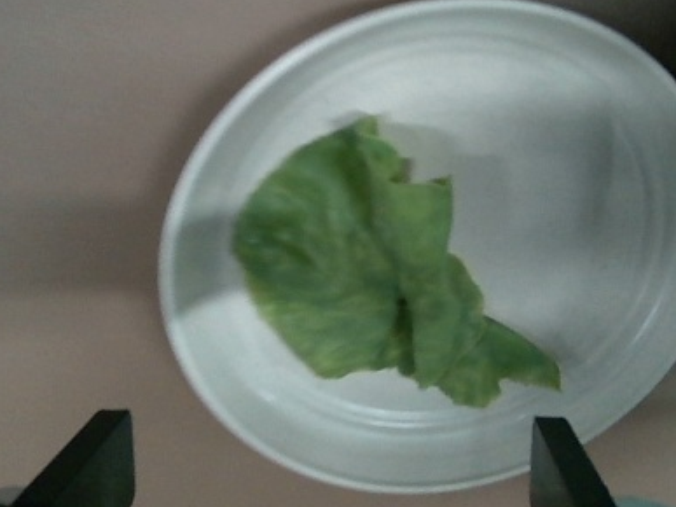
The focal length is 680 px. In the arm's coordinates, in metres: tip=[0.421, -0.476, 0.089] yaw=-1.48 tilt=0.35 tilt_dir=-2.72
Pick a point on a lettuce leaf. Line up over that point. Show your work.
Lettuce leaf: pixel (371, 275)
Going straight down, the gripper lands at: (318, 278)
Gap right in the image ≈ 0.018 m
Gap up in the image ≈ 0.001 m
Image right, in the arm's axes = (cos(yaw), sin(yaw)) = (cos(-1.48), sin(-1.48)) = (0.091, -0.996)
Image up, in the arm's axes = (-sin(yaw), cos(yaw)) = (0.996, 0.091)
Move = gap right × image right + gap up × image up = 0.018 × (0.091, -0.996) + 0.001 × (0.996, 0.091) = (0.003, -0.018) m
Target = tip + move = (0.421, -0.476) + (0.003, -0.018) = (0.424, -0.494) m
Length of the move = √(0.003² + (-0.018)²) = 0.018 m
Already lined up (within 0.02 m)? 0.018 < 0.02, so yes
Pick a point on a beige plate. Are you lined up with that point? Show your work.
Beige plate: pixel (598, 186)
Going straight down, the gripper lands at: (318, 278)
Gap right in the image ≈ 0.105 m
Gap up in the image ≈ 0.023 m
Image right, in the arm's axes = (cos(yaw), sin(yaw)) = (cos(-1.48), sin(-1.48)) = (0.091, -0.996)
Image up, in the arm's axes = (-sin(yaw), cos(yaw)) = (0.996, 0.091)
Move = gap right × image right + gap up × image up = 0.105 × (0.091, -0.996) + 0.023 × (0.996, 0.091) = (0.032, -0.102) m
Target = tip + move = (0.421, -0.476) + (0.032, -0.102) = (0.453, -0.578) m
Length of the move = √(0.032² + (-0.102)²) = 0.107 m
Lined up (within 0.02 m)? 0.107 ≥ 0.02, so no
